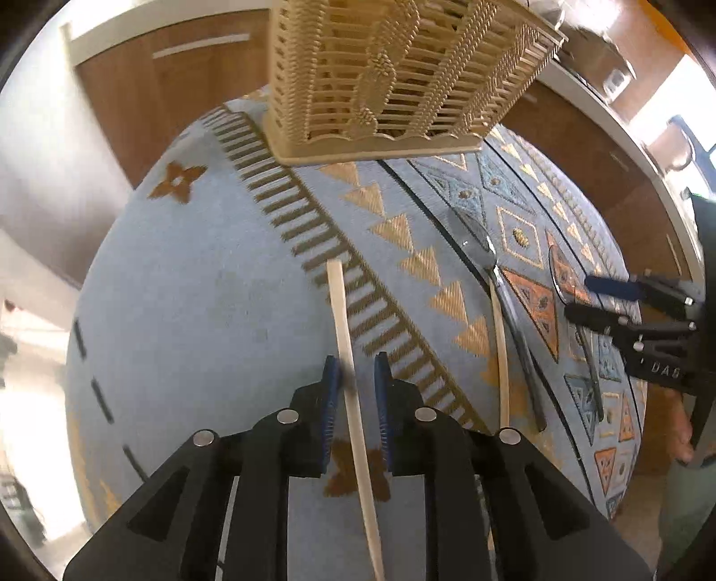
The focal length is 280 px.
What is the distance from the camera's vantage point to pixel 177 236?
13.2 centimetres

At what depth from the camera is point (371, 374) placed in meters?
0.133

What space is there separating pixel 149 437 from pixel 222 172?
0.537 ft

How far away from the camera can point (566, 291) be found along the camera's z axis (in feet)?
0.608

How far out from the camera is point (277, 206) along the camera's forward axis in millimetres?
151

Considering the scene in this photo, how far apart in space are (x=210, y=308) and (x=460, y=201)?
177 millimetres

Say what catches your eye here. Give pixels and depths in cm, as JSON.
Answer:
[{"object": "beige wicker basket", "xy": [402, 81], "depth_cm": 11.7}, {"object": "metal spoon", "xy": [477, 239], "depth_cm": 17.5}, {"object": "pale wooden chopstick", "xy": [345, 322], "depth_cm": 13.9}, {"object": "blue patterned tablecloth", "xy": [188, 313], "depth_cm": 12.2}]

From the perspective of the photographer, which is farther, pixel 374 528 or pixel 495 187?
pixel 495 187

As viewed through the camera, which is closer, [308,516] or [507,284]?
[308,516]

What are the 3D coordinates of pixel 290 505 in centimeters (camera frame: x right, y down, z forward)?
(-3.3, 10.3, 10.3)

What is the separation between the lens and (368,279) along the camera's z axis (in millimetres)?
148

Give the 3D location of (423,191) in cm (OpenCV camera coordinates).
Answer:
(4.5, -7.2, 17.8)

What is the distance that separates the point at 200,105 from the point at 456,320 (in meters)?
0.451

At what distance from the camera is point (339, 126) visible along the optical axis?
143mm

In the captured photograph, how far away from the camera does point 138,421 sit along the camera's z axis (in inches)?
3.84

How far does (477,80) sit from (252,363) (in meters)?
0.213

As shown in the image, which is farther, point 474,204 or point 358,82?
point 474,204

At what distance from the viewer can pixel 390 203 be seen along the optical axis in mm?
168
